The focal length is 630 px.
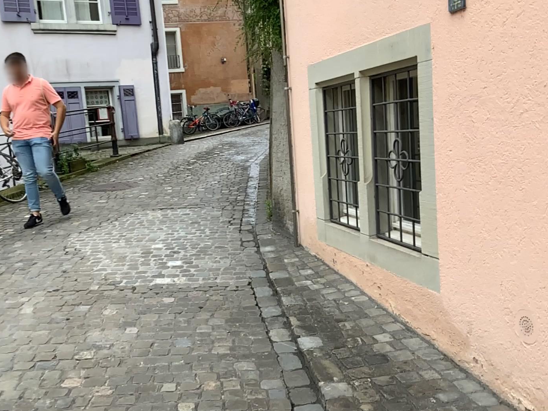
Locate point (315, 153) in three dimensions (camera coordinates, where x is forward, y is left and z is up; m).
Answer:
(4.36, -0.28, 0.35)

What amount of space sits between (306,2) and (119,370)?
2.58m

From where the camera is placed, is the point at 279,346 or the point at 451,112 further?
the point at 279,346

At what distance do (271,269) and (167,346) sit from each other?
126 centimetres

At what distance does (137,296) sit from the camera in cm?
397

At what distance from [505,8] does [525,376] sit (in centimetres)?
132

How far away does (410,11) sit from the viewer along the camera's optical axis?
113 inches

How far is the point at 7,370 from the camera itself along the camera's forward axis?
3005 millimetres

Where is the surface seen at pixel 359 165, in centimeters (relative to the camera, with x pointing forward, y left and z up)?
(367, -49, 23)

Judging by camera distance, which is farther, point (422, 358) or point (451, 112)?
point (422, 358)

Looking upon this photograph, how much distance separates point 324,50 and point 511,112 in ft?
5.88

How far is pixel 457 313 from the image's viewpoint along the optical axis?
9.09ft

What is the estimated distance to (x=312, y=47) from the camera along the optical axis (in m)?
4.10

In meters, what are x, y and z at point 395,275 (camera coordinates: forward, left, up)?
(3.31, -0.63, -0.36)

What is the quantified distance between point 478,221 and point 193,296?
1.97 m

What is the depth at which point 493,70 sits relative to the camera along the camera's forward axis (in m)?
2.37

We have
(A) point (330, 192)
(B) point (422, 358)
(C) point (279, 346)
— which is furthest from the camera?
(A) point (330, 192)

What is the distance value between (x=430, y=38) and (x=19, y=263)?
3551mm

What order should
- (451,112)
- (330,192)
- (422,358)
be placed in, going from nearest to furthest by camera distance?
(451,112) → (422,358) → (330,192)

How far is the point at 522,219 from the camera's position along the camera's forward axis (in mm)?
2296

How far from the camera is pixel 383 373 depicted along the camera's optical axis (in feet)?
9.23

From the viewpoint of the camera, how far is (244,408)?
8.71ft
